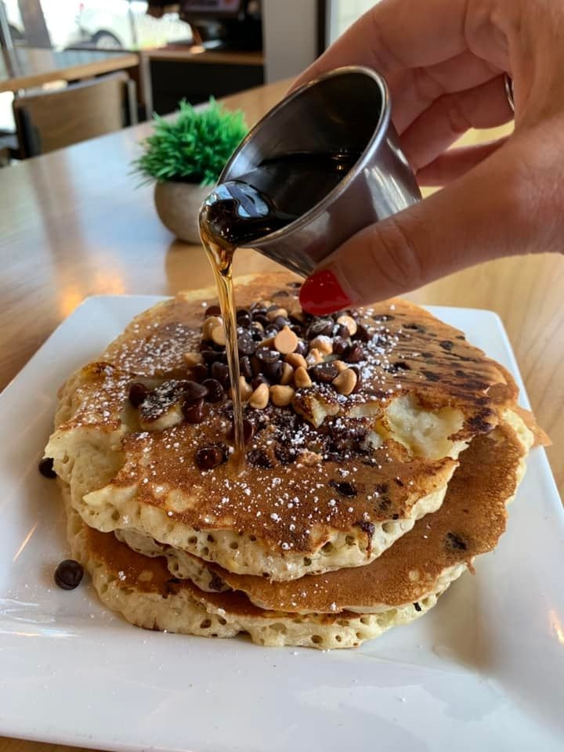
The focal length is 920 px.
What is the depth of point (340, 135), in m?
0.475
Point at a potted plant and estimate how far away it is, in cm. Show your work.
Pixel: (188, 161)
Edge pixels: (164, 224), (213, 100)
Size in the image = √((213 − 164)² + (224 − 100)²) = 133 px
True size ≈ 10.7 cm
Depth = focal length × true size ÷ size in the image = 920 × 10.7 ÷ 133 = 74.0 cm
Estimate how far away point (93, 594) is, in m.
0.468
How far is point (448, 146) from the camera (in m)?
0.619
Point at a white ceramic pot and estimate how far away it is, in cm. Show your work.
Pixel: (180, 207)
Edge pixels: (173, 182), (189, 242)
Size in the image = √((189 − 173)² + (242 − 182)²) = 62 px
True size ≈ 5.2 cm
Depth = focal length × true size ÷ size in the image = 920 × 5.2 ÷ 62 = 77.2 cm
